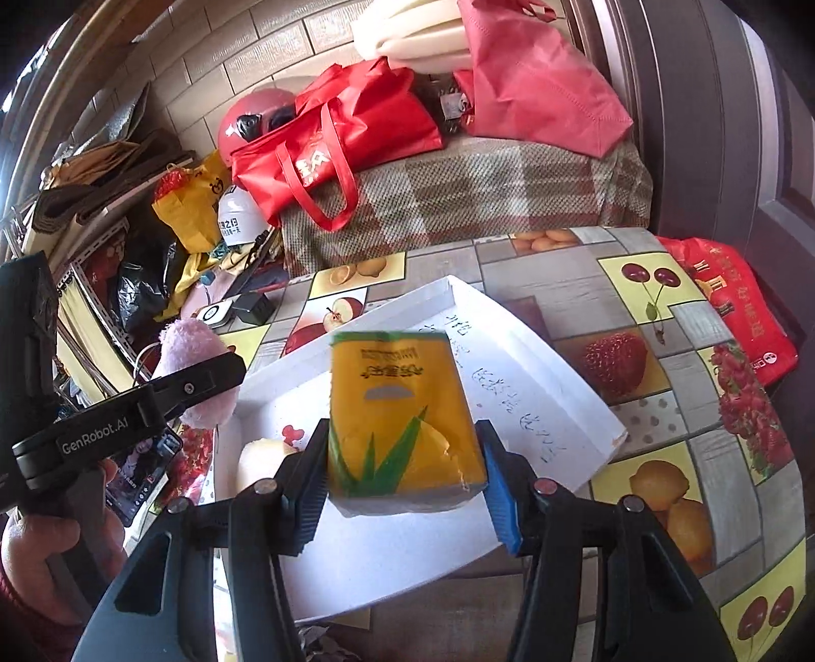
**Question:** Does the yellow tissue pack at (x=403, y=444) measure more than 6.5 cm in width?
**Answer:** No

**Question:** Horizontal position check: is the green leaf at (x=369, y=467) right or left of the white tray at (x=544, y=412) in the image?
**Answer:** Left

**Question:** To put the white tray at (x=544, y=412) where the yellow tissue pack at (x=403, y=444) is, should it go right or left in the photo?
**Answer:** Left

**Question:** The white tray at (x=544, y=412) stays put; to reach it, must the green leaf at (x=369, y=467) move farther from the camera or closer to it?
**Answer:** Farther

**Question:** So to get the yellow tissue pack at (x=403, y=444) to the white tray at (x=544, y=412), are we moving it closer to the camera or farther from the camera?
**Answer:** Farther

